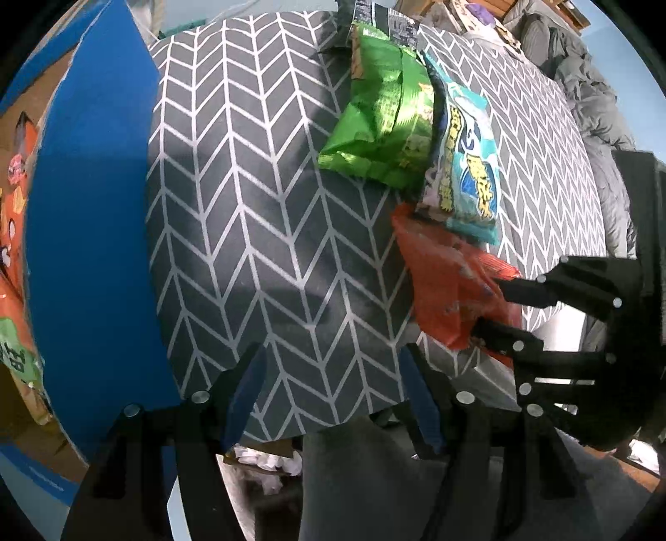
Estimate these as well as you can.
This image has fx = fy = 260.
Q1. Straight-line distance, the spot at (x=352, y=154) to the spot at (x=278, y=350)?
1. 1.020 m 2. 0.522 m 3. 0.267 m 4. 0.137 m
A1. 4.

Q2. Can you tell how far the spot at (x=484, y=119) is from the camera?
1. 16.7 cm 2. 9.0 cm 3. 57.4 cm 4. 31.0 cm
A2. 1.

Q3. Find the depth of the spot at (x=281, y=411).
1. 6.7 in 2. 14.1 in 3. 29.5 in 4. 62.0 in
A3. 1.

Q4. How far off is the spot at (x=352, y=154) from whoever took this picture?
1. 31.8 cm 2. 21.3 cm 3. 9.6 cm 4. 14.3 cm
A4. 4.

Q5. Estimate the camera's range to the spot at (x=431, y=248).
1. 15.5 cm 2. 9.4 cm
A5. 1.

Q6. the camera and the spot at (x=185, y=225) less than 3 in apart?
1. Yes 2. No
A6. 2.

